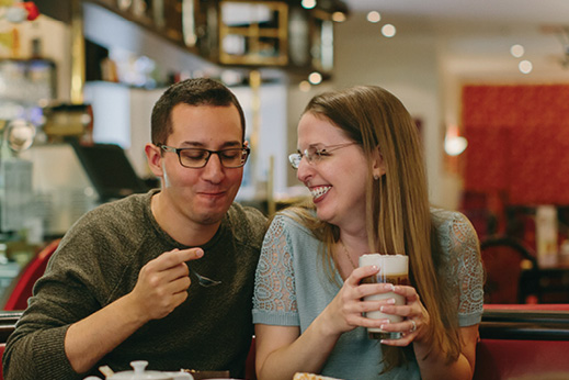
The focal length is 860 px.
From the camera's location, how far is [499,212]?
1634cm

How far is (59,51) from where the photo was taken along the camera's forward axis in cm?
808

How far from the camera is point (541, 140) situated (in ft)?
58.5

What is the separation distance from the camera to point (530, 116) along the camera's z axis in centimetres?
1795

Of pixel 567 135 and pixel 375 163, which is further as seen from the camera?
pixel 567 135

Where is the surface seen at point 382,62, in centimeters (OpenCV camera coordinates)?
(160, -210, 1414)

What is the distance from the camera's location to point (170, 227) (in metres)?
1.92

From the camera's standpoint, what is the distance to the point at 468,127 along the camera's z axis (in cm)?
1816

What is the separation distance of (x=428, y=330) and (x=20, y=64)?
6.93 m

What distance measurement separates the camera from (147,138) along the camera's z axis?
10.0 meters

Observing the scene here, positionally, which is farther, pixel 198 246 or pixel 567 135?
pixel 567 135

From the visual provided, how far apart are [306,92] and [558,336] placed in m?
11.4

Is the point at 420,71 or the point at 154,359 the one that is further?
the point at 420,71

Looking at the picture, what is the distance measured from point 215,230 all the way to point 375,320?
556mm

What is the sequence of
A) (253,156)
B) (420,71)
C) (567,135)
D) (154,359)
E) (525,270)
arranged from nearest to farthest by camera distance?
(154,359), (525,270), (253,156), (420,71), (567,135)

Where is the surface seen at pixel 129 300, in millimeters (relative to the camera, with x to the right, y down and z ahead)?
(-293, 209, 1618)

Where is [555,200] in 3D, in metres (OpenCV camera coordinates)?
(5.63, 0.22, 17.86)

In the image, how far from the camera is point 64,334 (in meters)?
1.69

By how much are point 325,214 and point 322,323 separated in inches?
11.2

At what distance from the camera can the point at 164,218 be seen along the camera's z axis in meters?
1.93

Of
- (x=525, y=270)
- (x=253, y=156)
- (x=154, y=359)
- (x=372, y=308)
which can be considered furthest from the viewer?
(x=253, y=156)

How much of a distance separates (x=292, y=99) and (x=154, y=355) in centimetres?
1096

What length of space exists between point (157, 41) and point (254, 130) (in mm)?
3666
